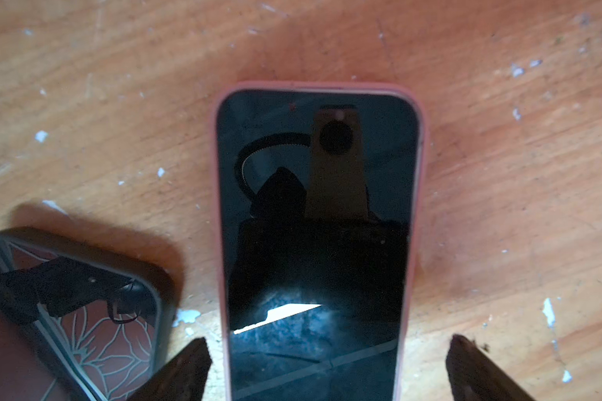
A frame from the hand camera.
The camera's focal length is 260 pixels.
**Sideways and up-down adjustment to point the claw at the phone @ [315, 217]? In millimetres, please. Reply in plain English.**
4 millimetres to the left and 39 millimetres up in the end effector's frame.

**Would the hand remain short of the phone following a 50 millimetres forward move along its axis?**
No

